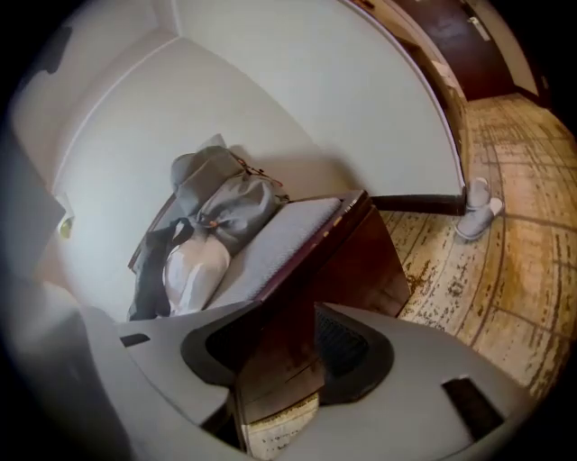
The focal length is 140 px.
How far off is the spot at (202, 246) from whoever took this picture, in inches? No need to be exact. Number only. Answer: 14
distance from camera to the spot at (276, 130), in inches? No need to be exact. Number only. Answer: 28
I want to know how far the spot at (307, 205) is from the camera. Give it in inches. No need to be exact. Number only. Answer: 11
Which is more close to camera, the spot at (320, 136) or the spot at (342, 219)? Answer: spot at (342, 219)
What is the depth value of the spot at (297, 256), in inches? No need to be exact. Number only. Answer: 8
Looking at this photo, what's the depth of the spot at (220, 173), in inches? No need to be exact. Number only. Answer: 15
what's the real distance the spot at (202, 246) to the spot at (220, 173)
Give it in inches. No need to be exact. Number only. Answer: 9
